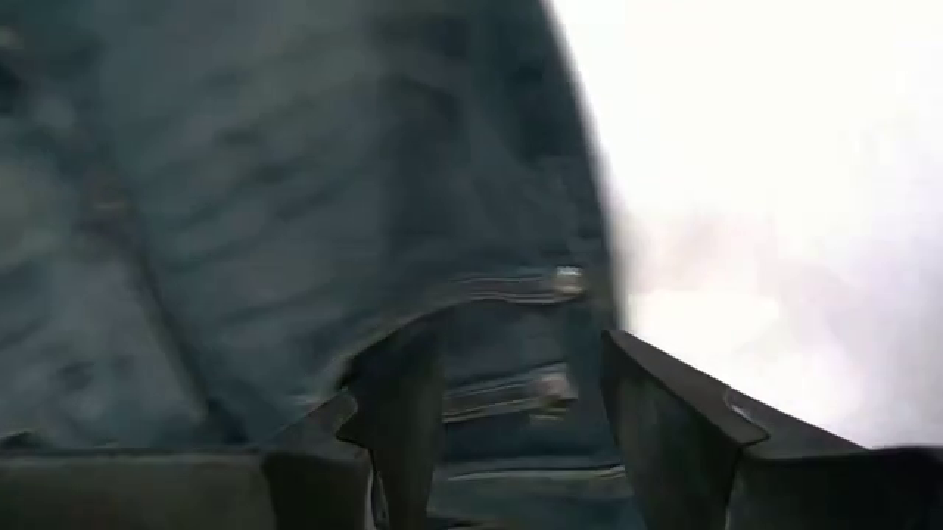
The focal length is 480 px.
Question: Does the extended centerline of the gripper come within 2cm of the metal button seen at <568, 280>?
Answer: no

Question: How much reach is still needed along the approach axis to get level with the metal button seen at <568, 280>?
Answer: 8.6cm

